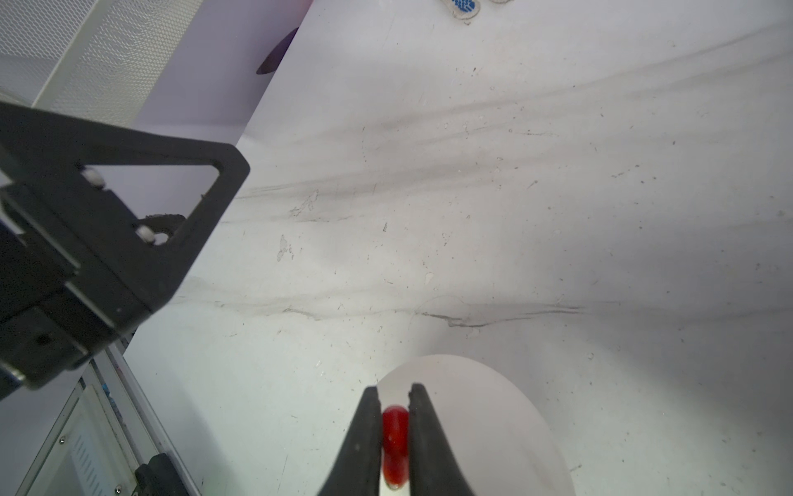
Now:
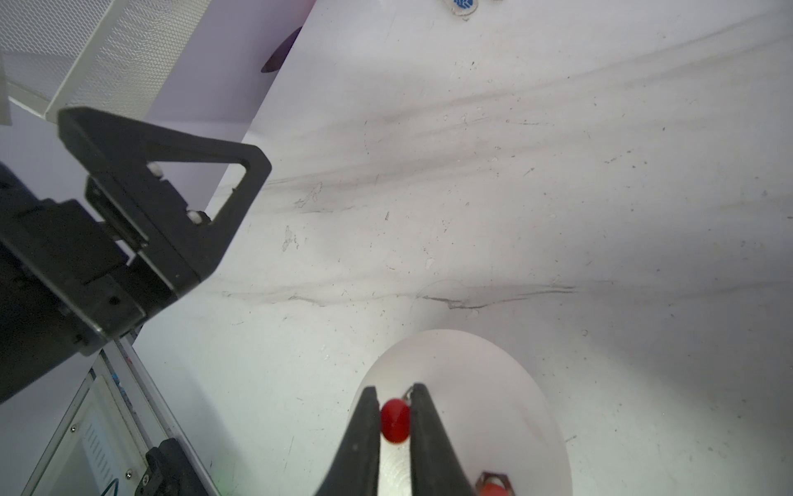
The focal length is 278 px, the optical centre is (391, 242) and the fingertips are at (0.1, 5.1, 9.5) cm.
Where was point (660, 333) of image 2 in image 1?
[669, 358]
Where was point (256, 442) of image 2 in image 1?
[249, 461]
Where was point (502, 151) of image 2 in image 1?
[505, 162]
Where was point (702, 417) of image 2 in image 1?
[714, 449]
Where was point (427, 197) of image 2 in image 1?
[427, 209]
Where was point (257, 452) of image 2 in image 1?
[250, 471]
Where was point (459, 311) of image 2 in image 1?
[459, 329]
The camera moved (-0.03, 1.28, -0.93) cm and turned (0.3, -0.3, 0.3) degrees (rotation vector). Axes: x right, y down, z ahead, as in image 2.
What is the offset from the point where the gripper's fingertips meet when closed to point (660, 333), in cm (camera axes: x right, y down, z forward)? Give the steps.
In image 1: (669, 358)
Lens distortion: small
Corrected for the turn = (669, 358) rotated by (-0.3, 0.3, -0.3) degrees = (673, 359)
Shift in y = 359 - 333 = 26 px
Pixels from centre = 359 - 242 = 117 px
Depth = (focal length * move down - pixels from centre * move ahead) / shift = (278 * 1.28 - 117 * (-0.93)) / 26 = (355.84 - (-108.81)) / 26 = 464.65 / 26 = 17.9 cm
Right of the camera ≈ 17.4 cm
Down from the camera ≈ 5.5 cm
From the fingertips = (right, down, depth) - fingertips = (17.4, 5.5, 17.9) - (0.1, 5.1, 9.5) = (17.3, 0.4, 8.4) cm
Between the fingers? no
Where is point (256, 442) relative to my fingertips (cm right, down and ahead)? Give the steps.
In image 1: (249, 461)
Lens distortion: small, but non-square pixels can throw off triangulation
Depth ≈ 27.9 cm
Right of the camera ≈ -13.5 cm
Down from the camera ≈ 18.8 cm
From the fingertips = (right, down, depth) - fingertips = (-13.5, 18.8, 27.9) - (0.1, 5.1, 9.5) = (-13.6, 13.7, 18.4) cm
Between the fingers? no
